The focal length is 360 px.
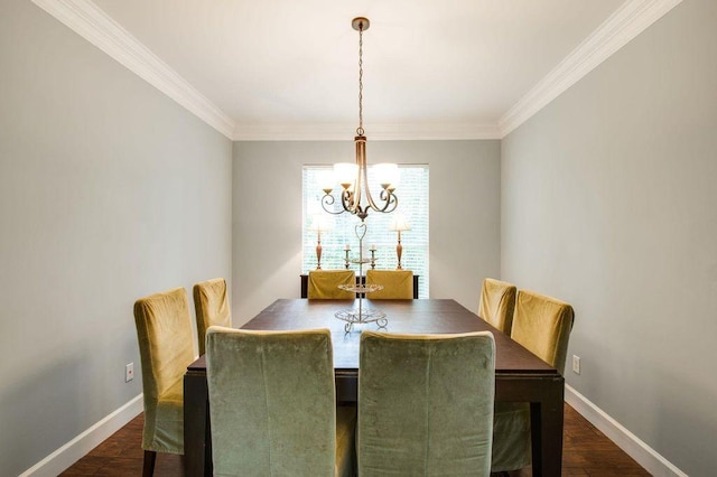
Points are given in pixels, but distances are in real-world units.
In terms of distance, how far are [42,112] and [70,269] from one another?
2.73 feet

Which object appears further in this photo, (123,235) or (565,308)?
(123,235)

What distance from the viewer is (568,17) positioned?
217cm

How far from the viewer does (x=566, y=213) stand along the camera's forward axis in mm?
2838

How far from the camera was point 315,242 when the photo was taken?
436 centimetres

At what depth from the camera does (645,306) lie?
2023 millimetres

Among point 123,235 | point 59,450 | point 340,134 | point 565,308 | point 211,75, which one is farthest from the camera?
point 340,134

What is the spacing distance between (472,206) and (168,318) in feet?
11.2

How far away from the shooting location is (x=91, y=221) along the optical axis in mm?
2172

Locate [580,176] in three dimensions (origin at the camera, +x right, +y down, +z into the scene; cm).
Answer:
(161, -45, 265)

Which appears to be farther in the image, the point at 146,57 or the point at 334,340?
the point at 146,57

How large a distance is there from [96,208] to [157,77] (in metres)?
1.21

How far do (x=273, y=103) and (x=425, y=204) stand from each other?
2.01m

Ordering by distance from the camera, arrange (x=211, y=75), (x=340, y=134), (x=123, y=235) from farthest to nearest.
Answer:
(x=340, y=134) > (x=211, y=75) > (x=123, y=235)

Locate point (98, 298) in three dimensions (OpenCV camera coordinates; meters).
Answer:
(-1.59, 0.37, 2.23)

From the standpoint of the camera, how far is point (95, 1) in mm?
2039

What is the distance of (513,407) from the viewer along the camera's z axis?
1647 mm

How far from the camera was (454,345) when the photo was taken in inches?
46.3

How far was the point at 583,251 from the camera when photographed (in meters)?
2.61

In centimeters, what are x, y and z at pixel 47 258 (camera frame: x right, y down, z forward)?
(-161, 10, 189)

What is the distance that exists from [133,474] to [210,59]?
270cm

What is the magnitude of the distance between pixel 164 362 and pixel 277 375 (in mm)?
845
